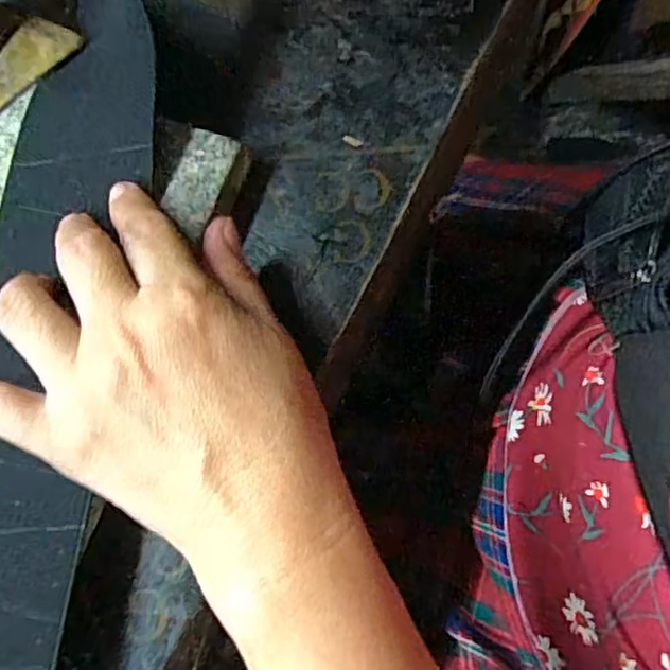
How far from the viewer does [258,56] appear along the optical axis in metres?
0.301

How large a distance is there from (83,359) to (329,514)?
0.091 meters

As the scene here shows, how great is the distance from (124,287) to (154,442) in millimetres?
52

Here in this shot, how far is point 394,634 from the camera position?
19.9cm

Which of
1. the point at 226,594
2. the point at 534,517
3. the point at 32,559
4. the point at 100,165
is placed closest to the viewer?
the point at 226,594

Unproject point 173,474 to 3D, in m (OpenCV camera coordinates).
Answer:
(-0.050, 0.043, 0.201)

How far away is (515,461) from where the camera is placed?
1.068 feet

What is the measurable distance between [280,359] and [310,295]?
2.49 inches

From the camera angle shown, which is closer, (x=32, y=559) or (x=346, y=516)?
(x=346, y=516)

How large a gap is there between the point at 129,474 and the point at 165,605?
2.99 inches

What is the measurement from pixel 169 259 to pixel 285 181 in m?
0.087

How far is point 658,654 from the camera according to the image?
0.883 feet

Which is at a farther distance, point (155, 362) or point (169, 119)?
point (169, 119)

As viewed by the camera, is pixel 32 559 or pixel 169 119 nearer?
pixel 32 559

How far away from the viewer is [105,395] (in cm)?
20.2

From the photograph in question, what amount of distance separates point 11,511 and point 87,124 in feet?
0.517

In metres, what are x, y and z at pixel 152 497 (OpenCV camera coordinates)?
(-0.057, 0.051, 0.204)

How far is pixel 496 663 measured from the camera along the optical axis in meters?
0.356

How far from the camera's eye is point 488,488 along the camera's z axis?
35.9 centimetres

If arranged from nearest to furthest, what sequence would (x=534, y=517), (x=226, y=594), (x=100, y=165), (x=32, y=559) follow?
1. (x=226, y=594)
2. (x=32, y=559)
3. (x=100, y=165)
4. (x=534, y=517)

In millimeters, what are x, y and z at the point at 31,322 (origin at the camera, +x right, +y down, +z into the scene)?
(-97, -4, 210)

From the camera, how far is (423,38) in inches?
11.68

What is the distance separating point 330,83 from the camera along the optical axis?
0.295m
